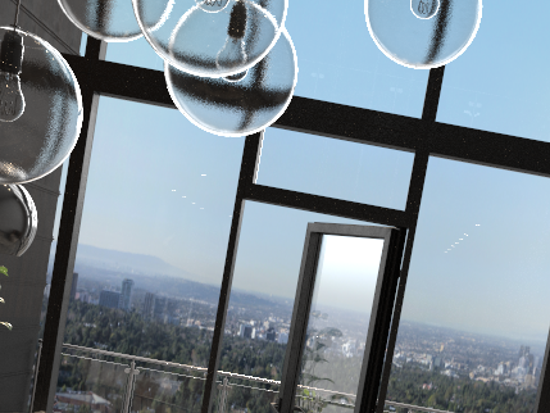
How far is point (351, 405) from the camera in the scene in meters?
5.91

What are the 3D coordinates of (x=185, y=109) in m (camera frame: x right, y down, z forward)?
(-0.16, -0.17, 2.09)

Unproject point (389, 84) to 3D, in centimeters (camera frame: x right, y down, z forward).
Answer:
(59, -61, 594)

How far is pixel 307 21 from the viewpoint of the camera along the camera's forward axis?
601 centimetres

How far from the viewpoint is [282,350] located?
76.2ft

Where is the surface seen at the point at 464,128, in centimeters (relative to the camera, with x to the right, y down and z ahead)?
(96, -39, 578)

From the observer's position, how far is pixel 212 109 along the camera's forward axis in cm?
205

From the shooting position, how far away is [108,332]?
5944 millimetres

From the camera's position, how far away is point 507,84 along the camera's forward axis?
5888 mm

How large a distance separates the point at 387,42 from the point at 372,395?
145 inches

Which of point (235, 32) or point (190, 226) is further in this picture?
point (190, 226)

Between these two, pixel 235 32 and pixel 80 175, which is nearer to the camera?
pixel 235 32

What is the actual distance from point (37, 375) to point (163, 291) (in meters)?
0.77

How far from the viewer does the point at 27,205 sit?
324 cm

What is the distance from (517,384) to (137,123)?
237cm

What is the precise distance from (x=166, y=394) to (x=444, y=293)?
155cm

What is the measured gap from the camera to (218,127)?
82.2 inches

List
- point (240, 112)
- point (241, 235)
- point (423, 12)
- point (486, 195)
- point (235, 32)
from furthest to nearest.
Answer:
point (241, 235), point (486, 195), point (423, 12), point (240, 112), point (235, 32)

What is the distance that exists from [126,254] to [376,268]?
130cm

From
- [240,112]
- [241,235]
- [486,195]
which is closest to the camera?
[240,112]

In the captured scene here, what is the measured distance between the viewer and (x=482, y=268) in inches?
229

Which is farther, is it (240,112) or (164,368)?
(164,368)

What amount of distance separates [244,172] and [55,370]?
55.7 inches
